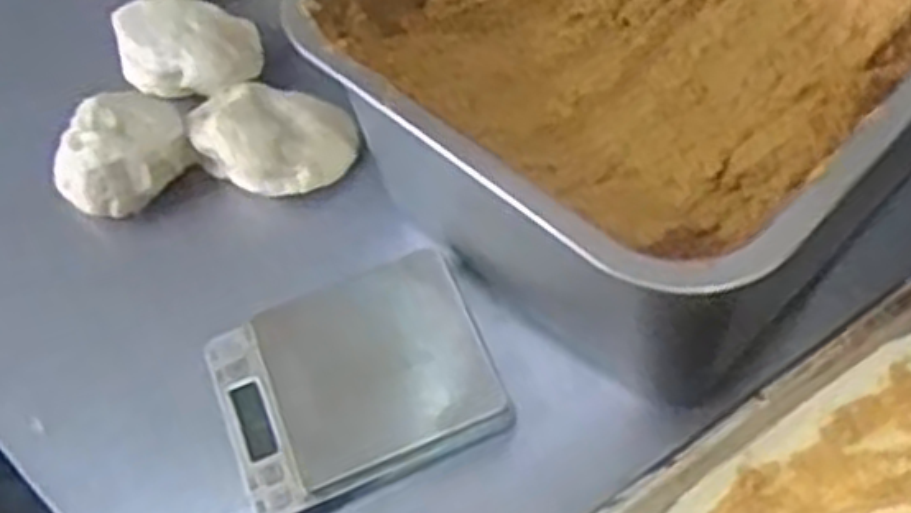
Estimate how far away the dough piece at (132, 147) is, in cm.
62.3
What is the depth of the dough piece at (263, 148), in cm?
63.2
